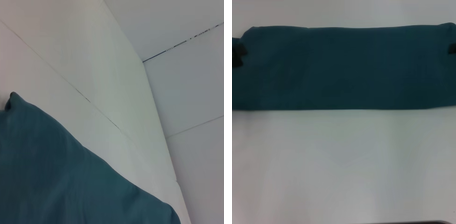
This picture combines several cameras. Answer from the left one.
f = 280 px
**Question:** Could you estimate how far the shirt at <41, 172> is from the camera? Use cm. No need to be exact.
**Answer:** About 31 centimeters.

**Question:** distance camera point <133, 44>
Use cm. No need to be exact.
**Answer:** It's 120 centimeters away.

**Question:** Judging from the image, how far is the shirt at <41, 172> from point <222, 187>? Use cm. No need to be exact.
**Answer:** I'd say 77 centimeters.

